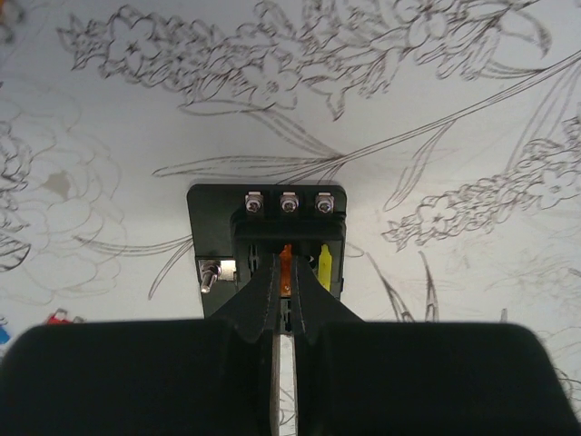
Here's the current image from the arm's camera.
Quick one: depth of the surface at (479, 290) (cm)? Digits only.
18.5
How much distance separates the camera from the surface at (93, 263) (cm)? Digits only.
18.1
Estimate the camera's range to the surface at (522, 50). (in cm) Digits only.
13.2
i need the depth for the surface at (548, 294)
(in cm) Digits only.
18.5
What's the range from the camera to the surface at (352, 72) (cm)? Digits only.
13.6
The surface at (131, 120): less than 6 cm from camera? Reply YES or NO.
NO.
